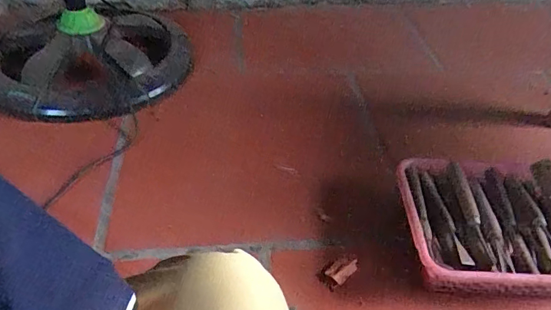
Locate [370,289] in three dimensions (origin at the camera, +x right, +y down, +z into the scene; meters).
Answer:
(0.142, 0.200, 0.622)

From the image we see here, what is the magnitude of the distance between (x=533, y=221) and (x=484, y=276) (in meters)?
0.143

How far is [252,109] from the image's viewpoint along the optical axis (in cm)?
95.2

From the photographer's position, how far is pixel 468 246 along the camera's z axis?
2.068 ft

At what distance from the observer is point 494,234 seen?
62.9 cm

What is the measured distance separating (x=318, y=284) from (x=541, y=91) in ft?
3.138

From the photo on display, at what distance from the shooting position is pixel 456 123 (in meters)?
1.086

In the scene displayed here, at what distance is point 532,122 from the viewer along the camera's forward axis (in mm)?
1019

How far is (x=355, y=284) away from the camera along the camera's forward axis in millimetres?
621

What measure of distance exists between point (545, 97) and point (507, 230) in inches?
28.62

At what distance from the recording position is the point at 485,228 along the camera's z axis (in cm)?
63.0

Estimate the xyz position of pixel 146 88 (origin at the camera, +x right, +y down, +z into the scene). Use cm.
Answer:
(-28.3, -14.5, 95.0)

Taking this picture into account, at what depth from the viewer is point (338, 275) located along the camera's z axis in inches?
24.52

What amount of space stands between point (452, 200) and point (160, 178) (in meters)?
0.661

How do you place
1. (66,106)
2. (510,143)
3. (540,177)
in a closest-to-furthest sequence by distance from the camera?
(540,177) < (66,106) < (510,143)

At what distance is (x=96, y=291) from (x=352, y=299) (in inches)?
18.84

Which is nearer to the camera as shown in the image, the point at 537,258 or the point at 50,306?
the point at 50,306

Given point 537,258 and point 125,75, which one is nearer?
point 537,258

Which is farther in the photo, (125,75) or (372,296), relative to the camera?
(125,75)

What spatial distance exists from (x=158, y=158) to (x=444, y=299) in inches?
26.73

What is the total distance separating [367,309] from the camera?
598 millimetres

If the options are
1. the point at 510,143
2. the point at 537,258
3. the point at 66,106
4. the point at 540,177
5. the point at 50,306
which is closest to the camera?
the point at 50,306

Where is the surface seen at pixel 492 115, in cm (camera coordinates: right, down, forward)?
(52.2, -9.3, 102.9)
